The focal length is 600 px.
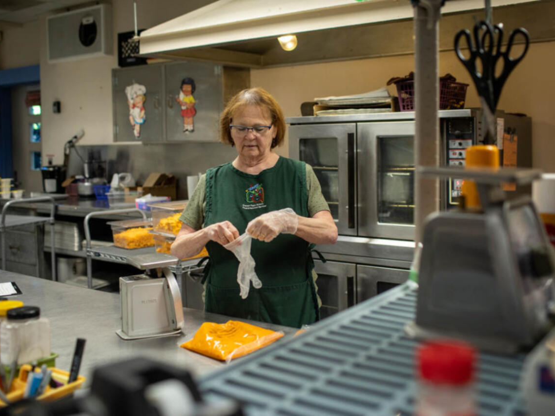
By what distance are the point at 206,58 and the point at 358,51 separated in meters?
1.21

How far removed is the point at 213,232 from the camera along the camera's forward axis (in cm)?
232

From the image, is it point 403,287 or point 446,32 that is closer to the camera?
point 403,287

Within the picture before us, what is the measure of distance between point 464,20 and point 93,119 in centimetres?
451

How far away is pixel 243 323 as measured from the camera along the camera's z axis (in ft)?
6.88

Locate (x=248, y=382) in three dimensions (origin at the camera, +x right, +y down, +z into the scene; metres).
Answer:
(-0.04, 0.22, 0.75)

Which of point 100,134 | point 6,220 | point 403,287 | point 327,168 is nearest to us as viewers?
point 403,287

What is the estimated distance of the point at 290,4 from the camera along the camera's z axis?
2.80 meters

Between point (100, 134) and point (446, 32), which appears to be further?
point (100, 134)

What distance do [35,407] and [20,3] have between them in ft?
24.1

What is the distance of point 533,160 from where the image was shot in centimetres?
411

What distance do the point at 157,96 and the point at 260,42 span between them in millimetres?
1365

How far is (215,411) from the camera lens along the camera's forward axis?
0.59 m

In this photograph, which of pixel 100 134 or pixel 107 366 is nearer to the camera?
pixel 107 366

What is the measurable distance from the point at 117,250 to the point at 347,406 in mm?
3513

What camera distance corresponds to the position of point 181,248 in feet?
8.28

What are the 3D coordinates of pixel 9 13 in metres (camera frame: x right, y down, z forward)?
(-3.41, -2.47, 7.60)

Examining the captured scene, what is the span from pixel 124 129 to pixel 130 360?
592 cm

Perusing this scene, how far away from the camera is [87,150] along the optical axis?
7134mm

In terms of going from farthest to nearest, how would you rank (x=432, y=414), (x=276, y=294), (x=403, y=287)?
(x=276, y=294) → (x=403, y=287) → (x=432, y=414)

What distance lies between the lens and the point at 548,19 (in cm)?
392

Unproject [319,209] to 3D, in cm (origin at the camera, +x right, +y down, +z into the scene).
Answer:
(18, 1, 259)

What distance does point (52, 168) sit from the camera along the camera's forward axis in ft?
22.5
